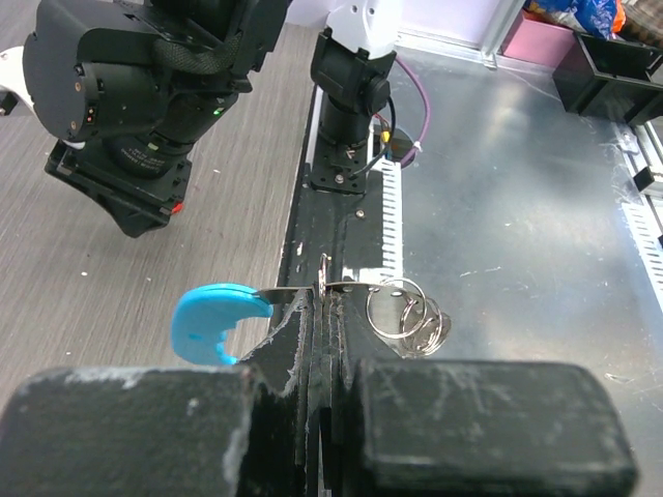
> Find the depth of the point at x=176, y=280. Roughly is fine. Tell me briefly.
The camera is 414 mm from the point at x=176, y=280.
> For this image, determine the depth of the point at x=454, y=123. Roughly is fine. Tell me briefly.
617 mm from the camera.
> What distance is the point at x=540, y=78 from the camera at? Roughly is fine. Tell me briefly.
I'd estimate 726 mm.
